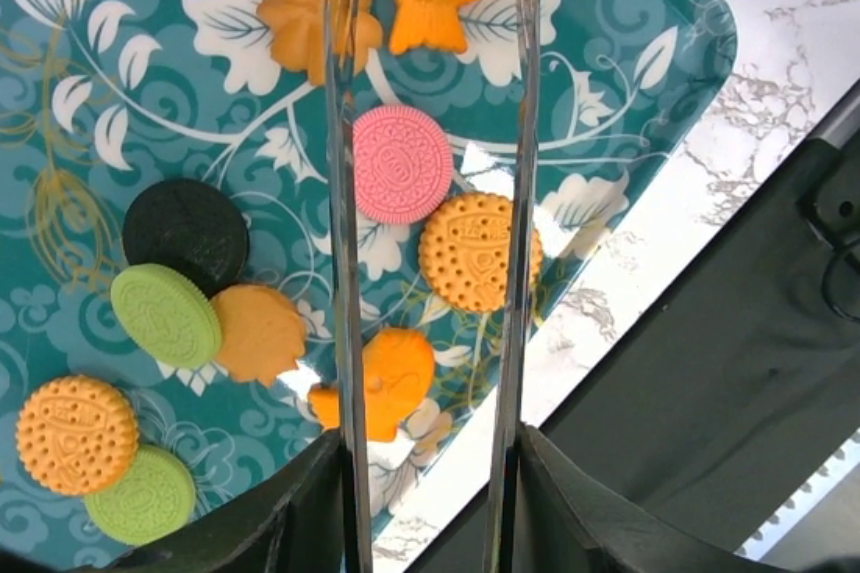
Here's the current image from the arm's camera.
Of the orange cookie near (x=77, y=427) and the teal floral tray near (x=74, y=97), the object closer to the gripper's fingertips is the orange cookie.
For the black cookie near (x=184, y=227) to line up with the gripper, a person would need to move it in this view to the right.
Horizontal direction the green cookie near (x=161, y=308) must be moved in the image to align with the gripper: right.
Vertical direction of the orange cookie near (x=77, y=427) from the green cookie near (x=161, y=308) in the frame: down
